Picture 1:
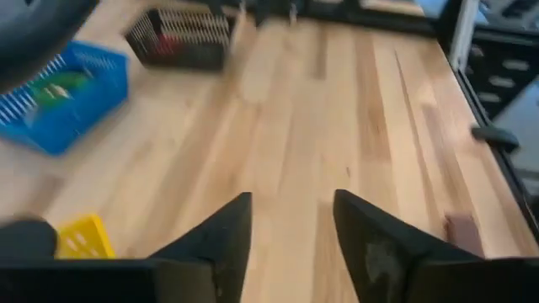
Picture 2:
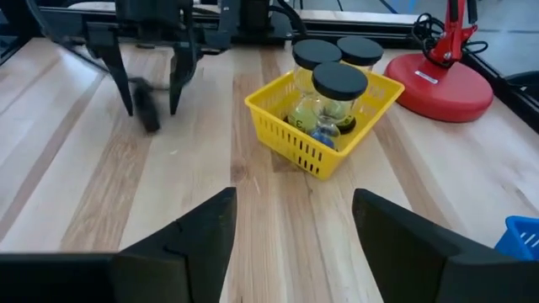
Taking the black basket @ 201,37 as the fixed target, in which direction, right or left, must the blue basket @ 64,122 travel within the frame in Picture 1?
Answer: Right.
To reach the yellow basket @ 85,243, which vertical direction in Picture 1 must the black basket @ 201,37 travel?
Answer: Down.
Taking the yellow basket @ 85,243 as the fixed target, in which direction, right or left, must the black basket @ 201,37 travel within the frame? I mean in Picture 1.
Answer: Left.
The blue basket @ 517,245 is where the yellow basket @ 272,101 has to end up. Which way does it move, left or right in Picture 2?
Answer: Right.
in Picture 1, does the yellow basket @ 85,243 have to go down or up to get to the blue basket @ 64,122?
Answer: Up.
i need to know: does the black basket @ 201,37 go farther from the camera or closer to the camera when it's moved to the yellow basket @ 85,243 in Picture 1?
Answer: Closer.
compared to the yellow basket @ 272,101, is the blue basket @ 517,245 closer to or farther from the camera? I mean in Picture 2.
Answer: Closer.
